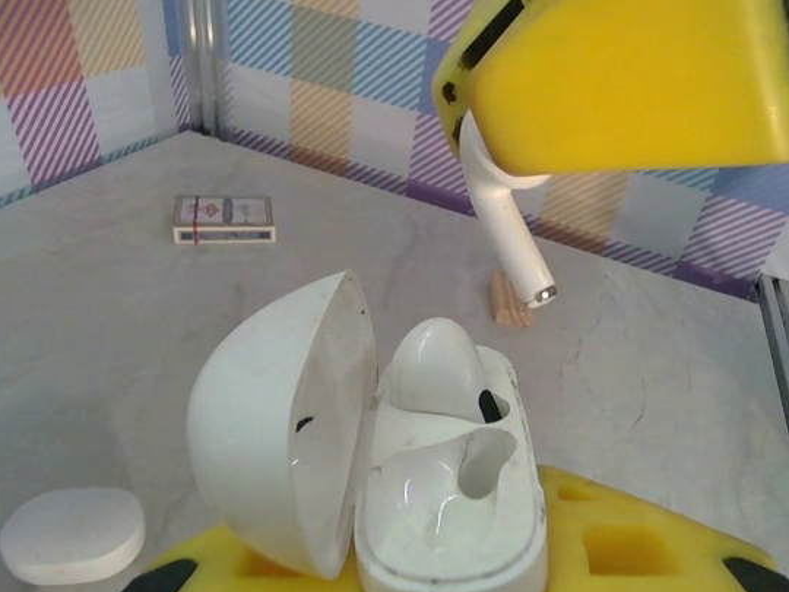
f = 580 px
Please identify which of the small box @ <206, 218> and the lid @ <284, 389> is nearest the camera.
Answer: The lid.
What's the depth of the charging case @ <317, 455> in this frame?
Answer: 5.6cm.
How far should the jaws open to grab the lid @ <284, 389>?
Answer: 1.9cm.
